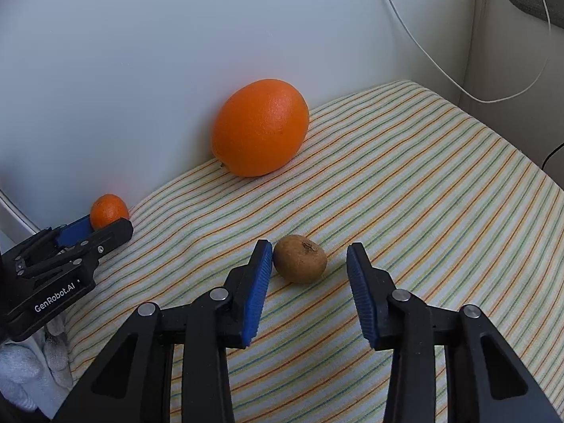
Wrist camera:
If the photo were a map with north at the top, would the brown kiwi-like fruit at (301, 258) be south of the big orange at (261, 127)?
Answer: yes
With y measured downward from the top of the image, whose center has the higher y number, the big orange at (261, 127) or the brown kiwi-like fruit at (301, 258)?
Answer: the brown kiwi-like fruit
